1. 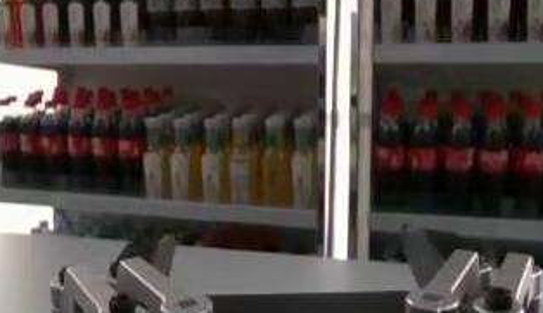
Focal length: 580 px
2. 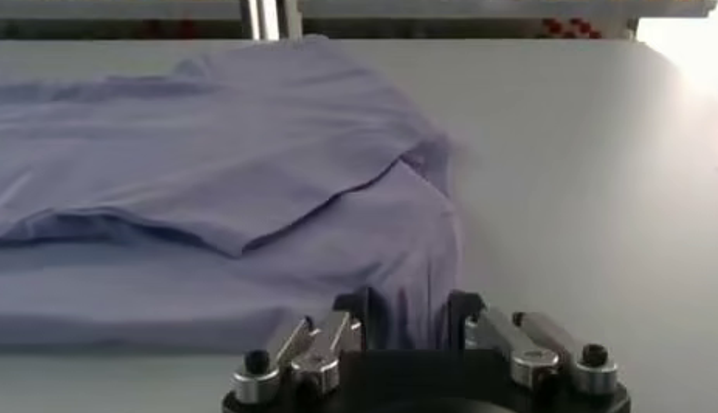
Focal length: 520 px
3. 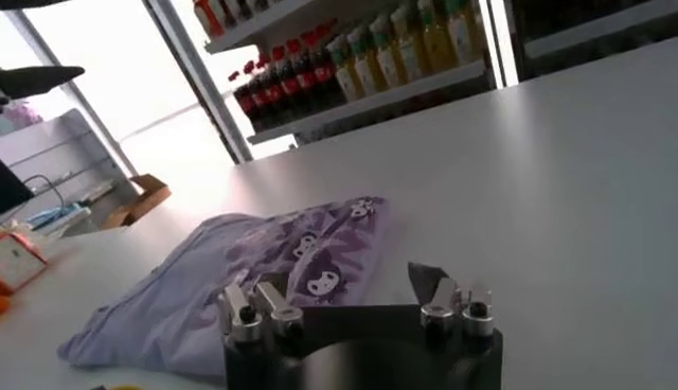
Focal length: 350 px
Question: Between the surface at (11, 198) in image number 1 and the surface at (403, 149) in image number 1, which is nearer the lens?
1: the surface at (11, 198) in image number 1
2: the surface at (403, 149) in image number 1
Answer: 2

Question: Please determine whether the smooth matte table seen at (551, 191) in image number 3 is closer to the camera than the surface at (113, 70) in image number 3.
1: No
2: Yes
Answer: 2

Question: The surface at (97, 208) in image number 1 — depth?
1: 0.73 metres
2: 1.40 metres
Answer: 2

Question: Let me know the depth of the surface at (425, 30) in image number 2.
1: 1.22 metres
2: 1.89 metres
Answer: 1

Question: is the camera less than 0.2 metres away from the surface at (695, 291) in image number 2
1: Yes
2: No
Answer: 2

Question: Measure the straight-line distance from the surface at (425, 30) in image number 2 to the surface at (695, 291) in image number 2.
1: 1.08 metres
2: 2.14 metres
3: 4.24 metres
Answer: 1

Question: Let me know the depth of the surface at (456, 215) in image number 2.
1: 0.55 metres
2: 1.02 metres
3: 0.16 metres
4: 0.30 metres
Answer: 4

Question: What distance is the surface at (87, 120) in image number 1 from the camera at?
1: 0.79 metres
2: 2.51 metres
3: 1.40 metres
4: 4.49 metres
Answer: 3

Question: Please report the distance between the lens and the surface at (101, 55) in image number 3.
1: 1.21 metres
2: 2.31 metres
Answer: 2

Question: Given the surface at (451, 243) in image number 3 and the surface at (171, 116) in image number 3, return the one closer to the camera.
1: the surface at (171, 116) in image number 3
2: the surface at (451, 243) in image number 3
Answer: 2

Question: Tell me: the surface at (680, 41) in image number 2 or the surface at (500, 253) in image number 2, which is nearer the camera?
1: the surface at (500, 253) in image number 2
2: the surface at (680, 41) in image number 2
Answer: 1

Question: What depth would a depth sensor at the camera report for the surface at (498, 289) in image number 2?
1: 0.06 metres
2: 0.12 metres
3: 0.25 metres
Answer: 3

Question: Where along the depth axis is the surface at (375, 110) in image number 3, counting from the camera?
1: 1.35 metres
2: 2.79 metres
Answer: 1

